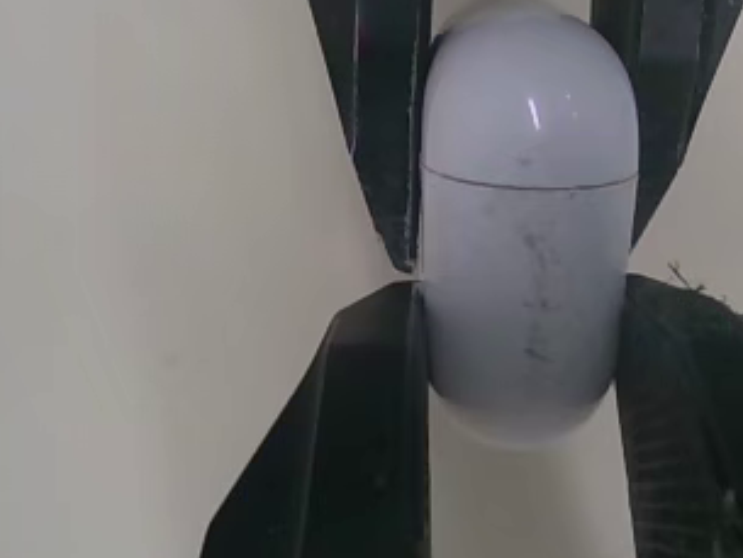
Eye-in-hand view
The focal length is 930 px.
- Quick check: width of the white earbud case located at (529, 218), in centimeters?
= 2.0
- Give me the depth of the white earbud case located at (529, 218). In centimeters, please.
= 8.2
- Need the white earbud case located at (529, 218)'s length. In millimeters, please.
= 41
